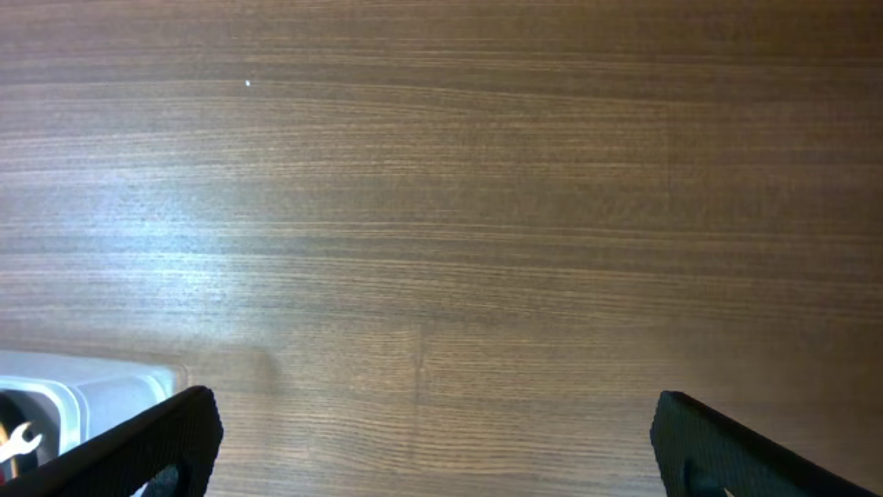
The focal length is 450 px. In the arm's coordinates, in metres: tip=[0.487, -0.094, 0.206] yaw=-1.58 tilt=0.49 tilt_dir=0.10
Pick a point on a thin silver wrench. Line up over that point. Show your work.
Thin silver wrench: at (25, 447)
Spot straight below the gripper: (456, 317)
Gap right in the image ≈ -0.302 m
Gap up in the image ≈ -0.095 m
Image right, in the arm's axes = (cos(yaw), sin(yaw)) = (cos(-1.58), sin(-1.58)) = (-0.009, -1.000)
Image up, in the arm's axes = (-sin(yaw), cos(yaw)) = (1.000, -0.009)
Move = gap right × image right + gap up × image up = -0.302 × (-0.009, -1.000) + (-0.095) × (1.000, -0.009) = (-0.092, 0.303) m
Target = tip + move = (0.487, -0.094) + (-0.092, 0.303) = (0.395, 0.209) m
Length of the move = √((-0.092)² + 0.303²) = 0.317 m
Lined up before the move (within 0.02 m)? 0.317 ≥ 0.02, so no
